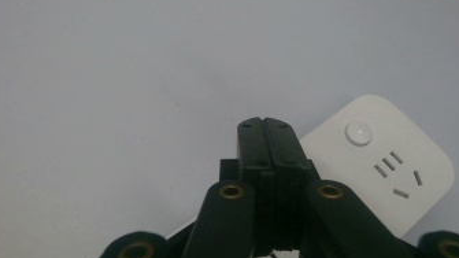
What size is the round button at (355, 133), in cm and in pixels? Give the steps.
Actual size ≈ 1.5 cm
Edges: (345, 133), (371, 133)
Size in pixels = 371 − 345 = 26 px
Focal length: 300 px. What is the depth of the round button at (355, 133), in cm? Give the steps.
Distance from the camera = focal length × actual size / size in pixels = 300 × 1.5 / 26 = 17.3 cm
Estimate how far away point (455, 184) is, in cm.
18.6
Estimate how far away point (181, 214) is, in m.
0.17
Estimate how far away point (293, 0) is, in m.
0.25
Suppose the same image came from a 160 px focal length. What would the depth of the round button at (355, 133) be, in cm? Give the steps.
Distance from the camera = focal length × actual size / size in pixels = 160 × 1.5 / 26 = 9.2 cm
